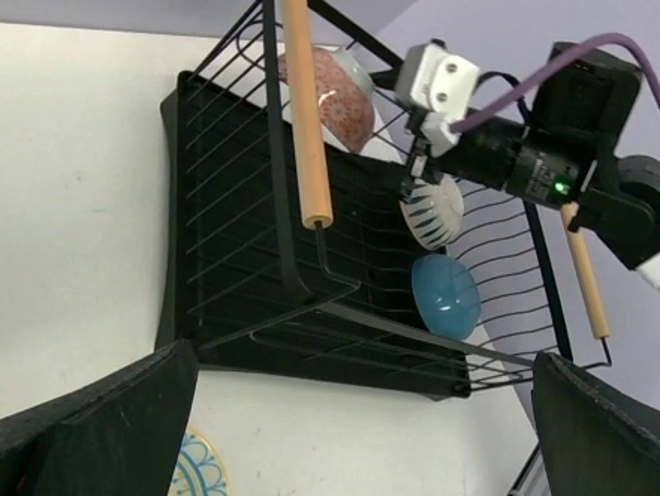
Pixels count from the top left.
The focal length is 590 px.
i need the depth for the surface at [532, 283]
~32.9 inches
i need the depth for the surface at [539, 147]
~17.4 inches
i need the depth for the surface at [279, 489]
~20.9 inches
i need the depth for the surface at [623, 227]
~16.6 inches
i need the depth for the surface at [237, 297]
~21.3 inches
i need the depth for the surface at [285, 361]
~21.9 inches
